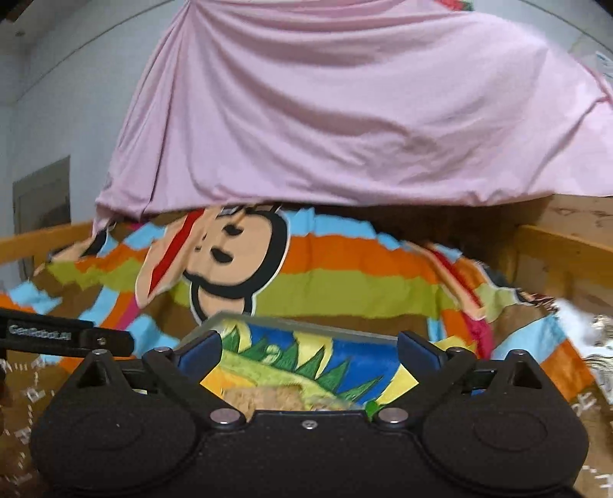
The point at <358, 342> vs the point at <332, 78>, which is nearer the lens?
the point at <358, 342>
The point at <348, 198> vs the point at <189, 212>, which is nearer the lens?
the point at <348, 198>
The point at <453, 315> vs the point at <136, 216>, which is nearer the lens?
the point at <453, 315>
